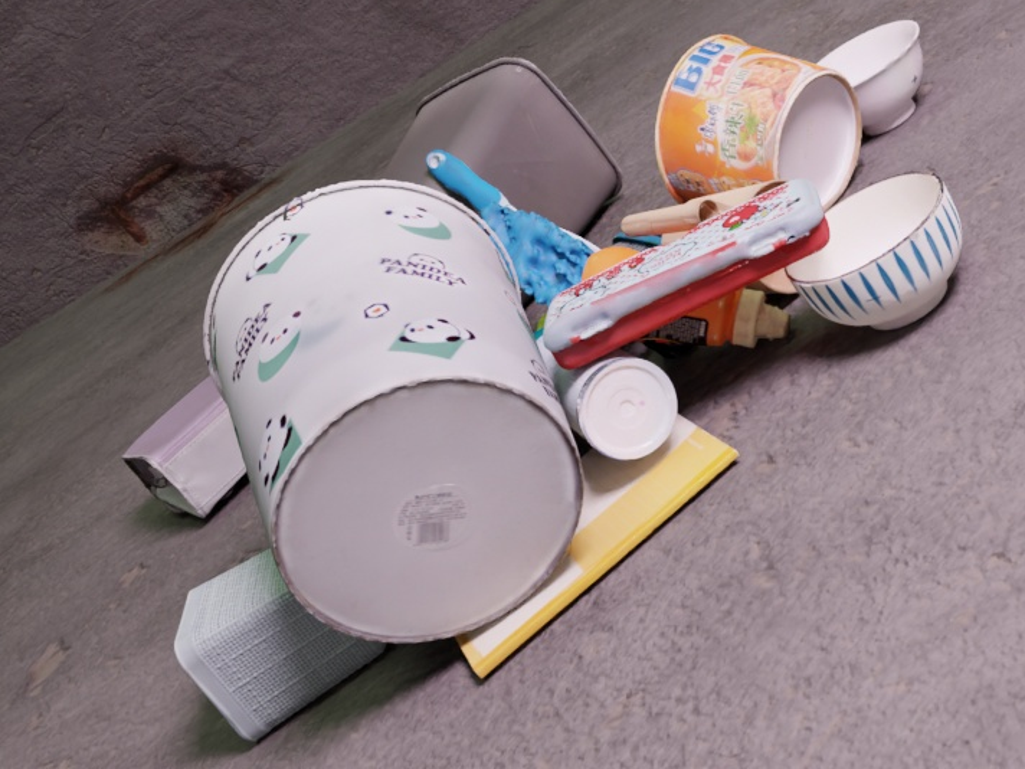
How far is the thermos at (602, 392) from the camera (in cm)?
95.2
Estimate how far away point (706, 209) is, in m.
0.950
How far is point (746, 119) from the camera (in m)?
1.016
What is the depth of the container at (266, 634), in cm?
89.4
